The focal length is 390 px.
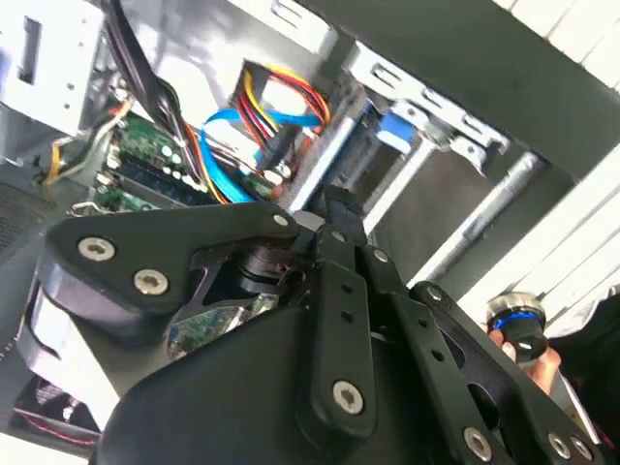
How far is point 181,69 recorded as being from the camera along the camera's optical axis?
1.048ft

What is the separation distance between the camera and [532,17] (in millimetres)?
297

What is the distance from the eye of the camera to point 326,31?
15.1 centimetres

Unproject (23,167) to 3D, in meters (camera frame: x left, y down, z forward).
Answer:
(0.264, -0.059, 0.353)

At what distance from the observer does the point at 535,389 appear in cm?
9.2

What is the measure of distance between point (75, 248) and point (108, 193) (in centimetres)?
33.3

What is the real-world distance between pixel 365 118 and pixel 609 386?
0.849 metres

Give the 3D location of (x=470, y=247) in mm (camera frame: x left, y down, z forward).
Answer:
(-84, 9, 198)

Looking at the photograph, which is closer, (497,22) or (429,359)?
(429,359)

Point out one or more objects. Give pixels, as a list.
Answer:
- blue wire (224,114)

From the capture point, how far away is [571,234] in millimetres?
395

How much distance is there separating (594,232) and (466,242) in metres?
0.286

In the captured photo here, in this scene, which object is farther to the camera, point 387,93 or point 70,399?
point 70,399

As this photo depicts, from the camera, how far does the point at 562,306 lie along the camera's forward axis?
0.444 m

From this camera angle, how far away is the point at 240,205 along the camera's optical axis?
11.0cm

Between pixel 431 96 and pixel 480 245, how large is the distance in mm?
81

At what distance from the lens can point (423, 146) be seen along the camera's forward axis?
0.189 m

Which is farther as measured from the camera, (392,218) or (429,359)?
(392,218)
